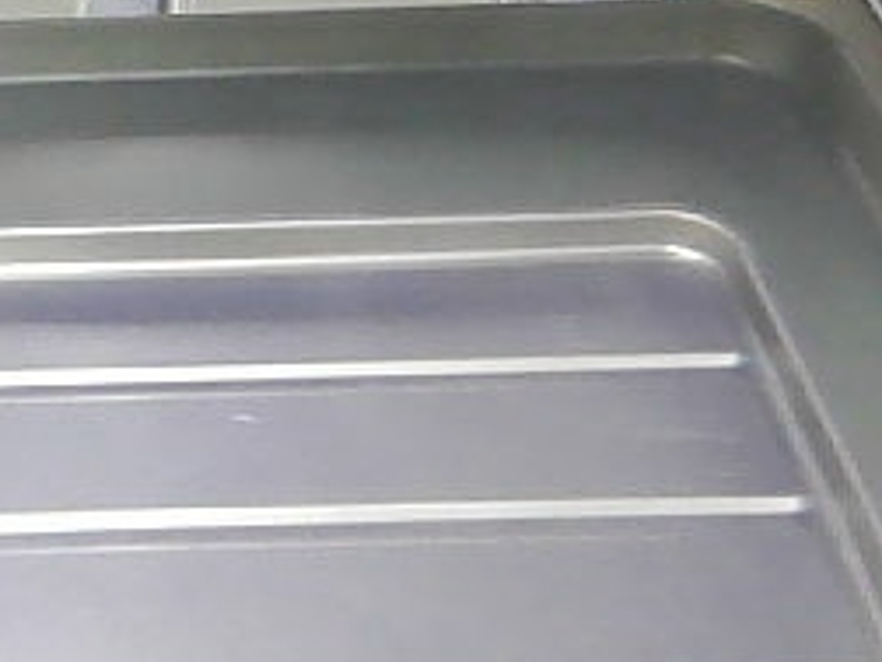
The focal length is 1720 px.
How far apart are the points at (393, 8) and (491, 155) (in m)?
0.064
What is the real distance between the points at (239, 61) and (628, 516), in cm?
20.2
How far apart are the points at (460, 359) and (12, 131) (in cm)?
15.5
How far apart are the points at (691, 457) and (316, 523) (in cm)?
8.0
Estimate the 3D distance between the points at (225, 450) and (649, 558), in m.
0.088
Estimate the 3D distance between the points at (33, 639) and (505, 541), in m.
0.094
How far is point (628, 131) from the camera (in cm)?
46.8
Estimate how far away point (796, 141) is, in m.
0.463
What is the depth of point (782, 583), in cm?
32.8
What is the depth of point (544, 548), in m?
0.337
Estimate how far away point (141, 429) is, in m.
0.367
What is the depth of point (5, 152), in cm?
46.9
